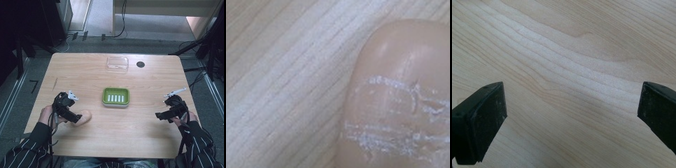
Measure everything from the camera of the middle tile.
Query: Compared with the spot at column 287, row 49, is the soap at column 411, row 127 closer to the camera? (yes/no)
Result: yes
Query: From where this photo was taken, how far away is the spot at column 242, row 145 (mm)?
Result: approximately 150 millimeters
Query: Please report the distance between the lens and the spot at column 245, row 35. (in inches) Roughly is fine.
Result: approximately 6 inches
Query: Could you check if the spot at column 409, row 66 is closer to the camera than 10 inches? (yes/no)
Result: yes
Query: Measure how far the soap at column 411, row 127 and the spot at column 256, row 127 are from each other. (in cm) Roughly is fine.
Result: approximately 7 centimeters
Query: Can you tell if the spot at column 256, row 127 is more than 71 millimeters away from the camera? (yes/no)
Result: yes
